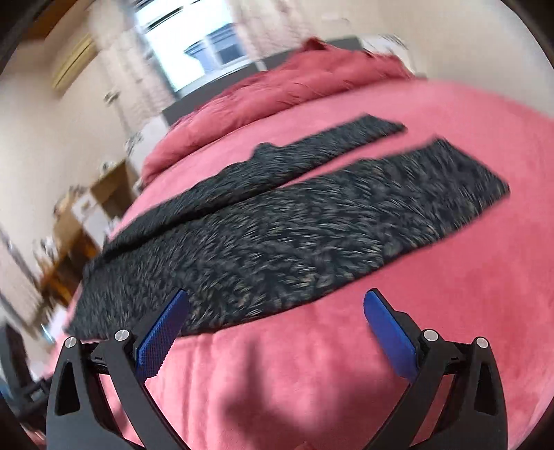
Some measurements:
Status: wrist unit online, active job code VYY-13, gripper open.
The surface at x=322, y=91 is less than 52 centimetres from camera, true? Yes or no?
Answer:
No
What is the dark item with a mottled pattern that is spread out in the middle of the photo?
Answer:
A piece of fabric, like a blanket
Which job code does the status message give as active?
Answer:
The active job code is VYY-13.
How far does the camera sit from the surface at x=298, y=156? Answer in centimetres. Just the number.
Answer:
39.0
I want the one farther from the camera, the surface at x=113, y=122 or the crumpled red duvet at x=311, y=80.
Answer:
surface at x=113, y=122
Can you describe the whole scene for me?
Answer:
A gripper with black fingers and blue pads is held over a bed covered in pinkish-red bedding. A dark patterned cloth is spread across the bed, with a crumpled red cover lying further back. Behind the bed are a window with curtains and pale walls, and there is some clutter on the left.
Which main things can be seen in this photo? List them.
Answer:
Bed, pink bedding, dark patterned cloth, crumpled red duvet, window, curtains, gripper fingers
